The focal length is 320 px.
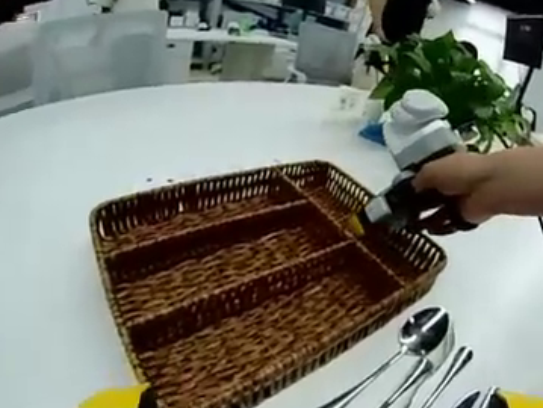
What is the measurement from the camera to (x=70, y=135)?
0.574 meters

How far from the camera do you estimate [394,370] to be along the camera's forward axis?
0.257 m

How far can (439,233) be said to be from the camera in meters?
0.314

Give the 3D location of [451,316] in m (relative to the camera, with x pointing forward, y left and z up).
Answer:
(0.323, -0.215, -0.135)

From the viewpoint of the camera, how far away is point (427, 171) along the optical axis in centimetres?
27.5

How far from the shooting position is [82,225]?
1.194 ft

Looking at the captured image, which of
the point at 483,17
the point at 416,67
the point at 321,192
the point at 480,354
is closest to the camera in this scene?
the point at 480,354

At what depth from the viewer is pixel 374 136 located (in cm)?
77.0

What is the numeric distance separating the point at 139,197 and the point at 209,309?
166 mm

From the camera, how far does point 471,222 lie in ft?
0.866

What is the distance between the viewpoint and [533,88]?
345.5 cm

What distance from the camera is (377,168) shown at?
63.8cm

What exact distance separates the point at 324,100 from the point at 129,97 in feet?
2.030

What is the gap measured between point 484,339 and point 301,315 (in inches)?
9.05

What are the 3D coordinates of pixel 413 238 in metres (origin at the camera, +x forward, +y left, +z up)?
(0.379, -0.182, -0.042)

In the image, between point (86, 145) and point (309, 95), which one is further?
point (309, 95)

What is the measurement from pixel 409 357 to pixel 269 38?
3.116 m

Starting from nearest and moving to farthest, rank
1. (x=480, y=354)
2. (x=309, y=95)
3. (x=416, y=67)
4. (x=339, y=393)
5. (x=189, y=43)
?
(x=339, y=393) → (x=480, y=354) → (x=416, y=67) → (x=309, y=95) → (x=189, y=43)

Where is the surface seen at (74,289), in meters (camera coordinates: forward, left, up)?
(0.283, 0.212, -0.081)

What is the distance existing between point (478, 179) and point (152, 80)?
3.305ft

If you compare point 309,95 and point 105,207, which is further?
point 309,95

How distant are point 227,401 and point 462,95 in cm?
63.2
